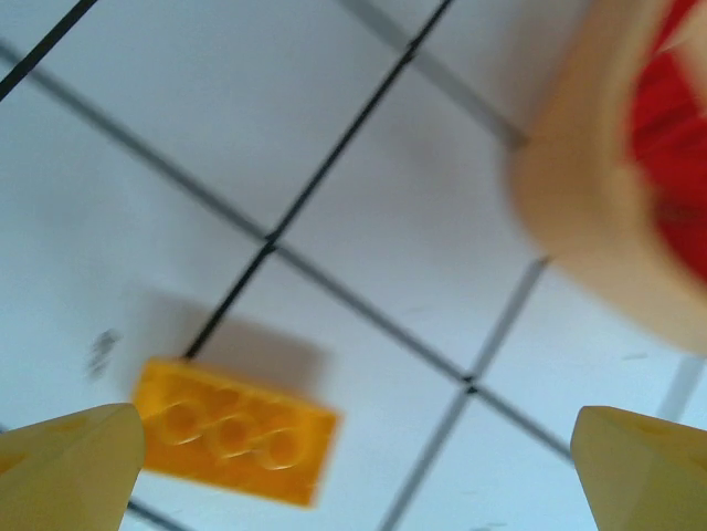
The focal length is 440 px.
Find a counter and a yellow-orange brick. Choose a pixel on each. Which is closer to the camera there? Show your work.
Counter: at (365, 221), depth ≈ 17.3 cm
Yellow-orange brick: at (235, 443), depth ≈ 13.6 cm
Compare the depths: 13.6 < 17.3
Closer: yellow-orange brick
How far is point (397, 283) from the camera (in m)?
0.175
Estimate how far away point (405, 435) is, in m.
0.172
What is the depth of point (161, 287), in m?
0.152
